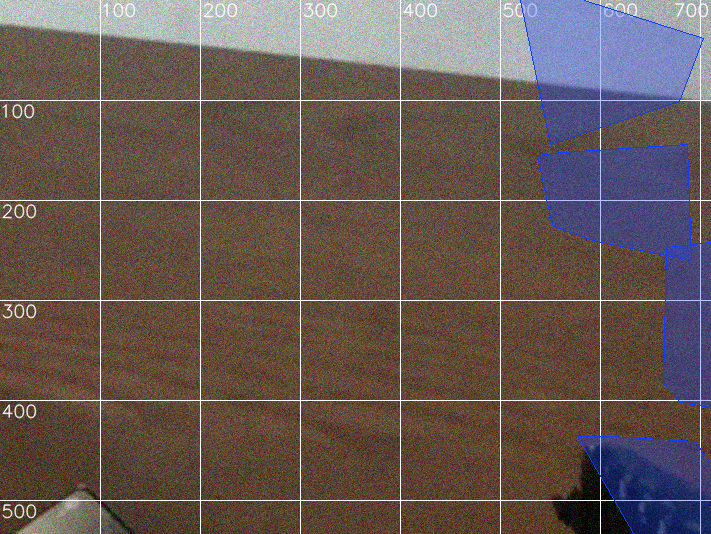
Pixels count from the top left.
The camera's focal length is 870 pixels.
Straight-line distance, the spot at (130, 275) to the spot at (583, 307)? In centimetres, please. 20.9 cm
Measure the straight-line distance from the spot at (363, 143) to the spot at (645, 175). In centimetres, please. 16.8 cm
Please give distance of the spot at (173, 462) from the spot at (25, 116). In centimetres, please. 26.4 cm
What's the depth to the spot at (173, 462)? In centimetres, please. 30.7 cm
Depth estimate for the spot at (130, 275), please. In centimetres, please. 38.3 cm
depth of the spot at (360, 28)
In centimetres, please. 60.2 cm
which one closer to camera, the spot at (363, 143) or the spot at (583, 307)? the spot at (583, 307)
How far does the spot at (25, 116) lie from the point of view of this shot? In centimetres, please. 47.9 cm
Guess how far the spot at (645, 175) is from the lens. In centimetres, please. 54.8 cm
